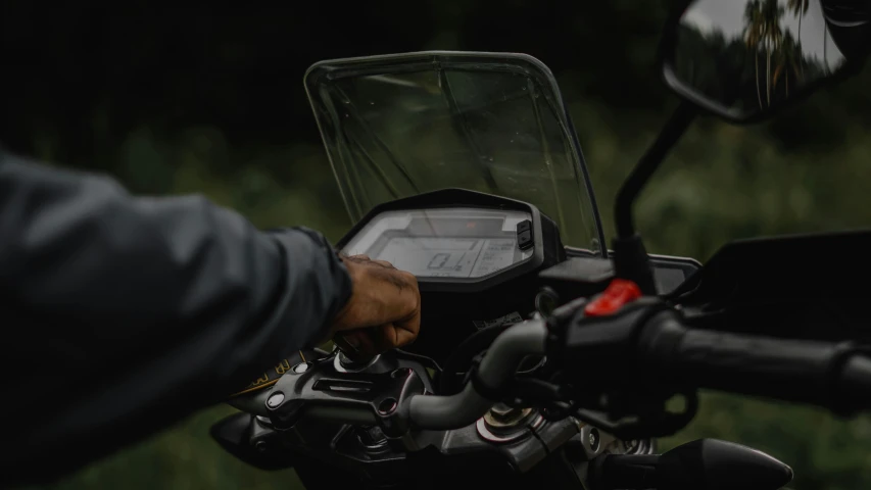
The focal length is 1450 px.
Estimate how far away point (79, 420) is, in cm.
86.4
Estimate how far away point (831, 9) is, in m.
0.987
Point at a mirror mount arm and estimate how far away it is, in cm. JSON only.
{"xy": [631, 191], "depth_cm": 95.5}
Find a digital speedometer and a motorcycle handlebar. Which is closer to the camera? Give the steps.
Digital speedometer: at (462, 258), depth ≈ 120.0 cm
Motorcycle handlebar: at (486, 375), depth ≈ 100.2 cm
Compare the depths: 100.2 < 120.0
Answer: motorcycle handlebar
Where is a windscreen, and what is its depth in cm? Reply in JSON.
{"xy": [451, 133], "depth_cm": 125.6}
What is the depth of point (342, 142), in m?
1.325
